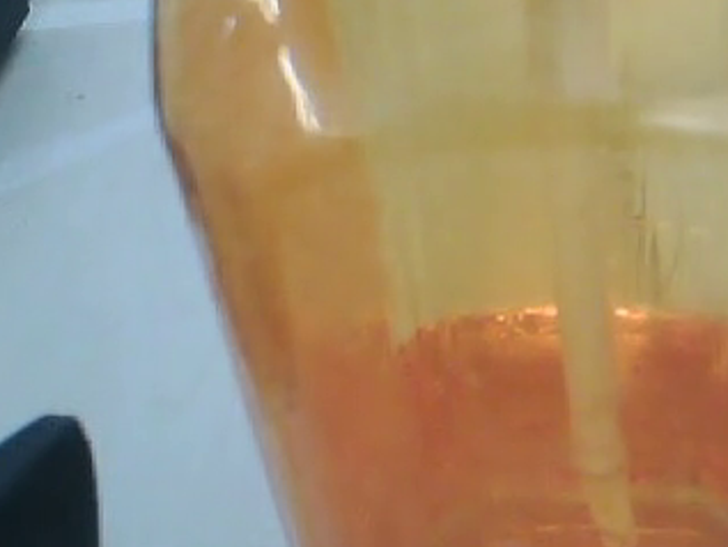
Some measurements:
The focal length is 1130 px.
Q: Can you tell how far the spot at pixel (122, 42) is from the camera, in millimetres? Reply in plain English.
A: The spot at pixel (122, 42) has a depth from the camera of 482 mm.
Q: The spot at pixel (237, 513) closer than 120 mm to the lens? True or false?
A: False.
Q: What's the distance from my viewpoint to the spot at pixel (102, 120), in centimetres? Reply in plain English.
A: The spot at pixel (102, 120) has a depth from the camera of 43.9 cm.
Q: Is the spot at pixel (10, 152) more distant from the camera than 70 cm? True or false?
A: False.
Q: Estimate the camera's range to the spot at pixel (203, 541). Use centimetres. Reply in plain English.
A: The distance between the lens and the spot at pixel (203, 541) is 29.1 cm.
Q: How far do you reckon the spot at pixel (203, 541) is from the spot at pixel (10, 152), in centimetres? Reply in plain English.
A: The vector from the spot at pixel (203, 541) to the spot at pixel (10, 152) has a length of 19.7 cm.
